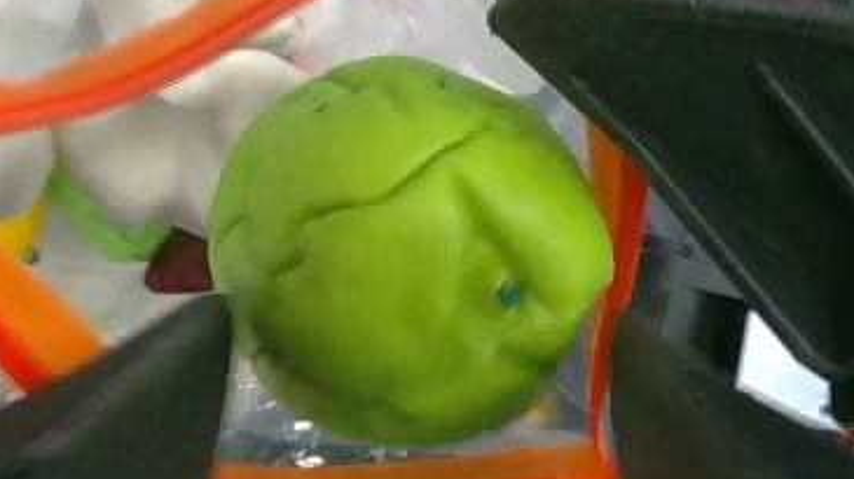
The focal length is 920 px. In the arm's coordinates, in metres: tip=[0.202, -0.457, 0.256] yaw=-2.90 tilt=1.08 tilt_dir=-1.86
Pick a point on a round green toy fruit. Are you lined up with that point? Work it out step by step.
Round green toy fruit: at (410, 246)
Where the gripper would land, going straight down: (411, 332)
Gap right in the image ≈ -0.012 m
Gap up in the image ≈ 0.014 m
Image right, in the arm's axes = (cos(yaw), sin(yaw)) = (cos(-2.90), sin(-2.90)) = (-0.971, -0.239)
Image up, in the arm's axes = (-sin(yaw), cos(yaw)) = (0.239, -0.971)
Move = gap right × image right + gap up × image up = -0.012 × (-0.971, -0.239) + 0.014 × (0.239, -0.971) = (0.015, -0.011) m
New position = tip + move = (0.202, -0.457) + (0.015, -0.011) = (0.217, -0.468) m
Length of the move = √(0.015² + (-0.011)²) = 0.019 m
Lined up (within 0.02 m)? 0.019 < 0.02, so yes
